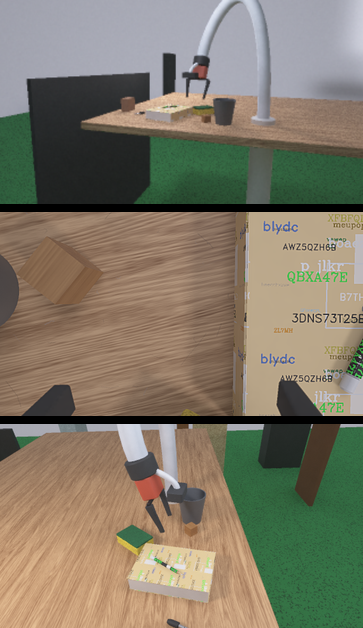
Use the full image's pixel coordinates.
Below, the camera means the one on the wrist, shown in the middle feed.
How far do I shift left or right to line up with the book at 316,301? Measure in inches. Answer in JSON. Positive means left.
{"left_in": -2.8}
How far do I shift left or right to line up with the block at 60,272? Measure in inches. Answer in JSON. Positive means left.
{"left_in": 2.8}
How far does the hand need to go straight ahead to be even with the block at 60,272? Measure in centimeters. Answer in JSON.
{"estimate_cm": 6.6}
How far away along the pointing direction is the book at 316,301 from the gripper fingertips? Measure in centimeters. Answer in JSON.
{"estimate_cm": 5.5}
